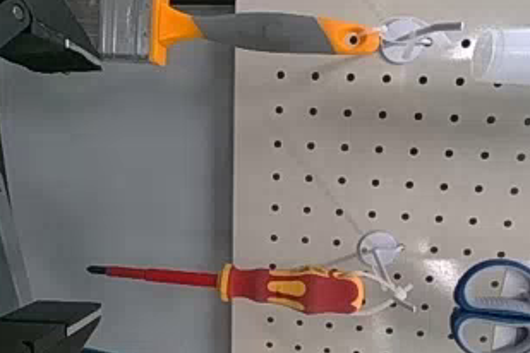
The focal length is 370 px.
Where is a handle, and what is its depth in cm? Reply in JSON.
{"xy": [316, 290], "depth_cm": 24.8}
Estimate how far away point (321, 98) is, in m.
0.311
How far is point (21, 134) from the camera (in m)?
0.380
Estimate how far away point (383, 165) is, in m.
0.318
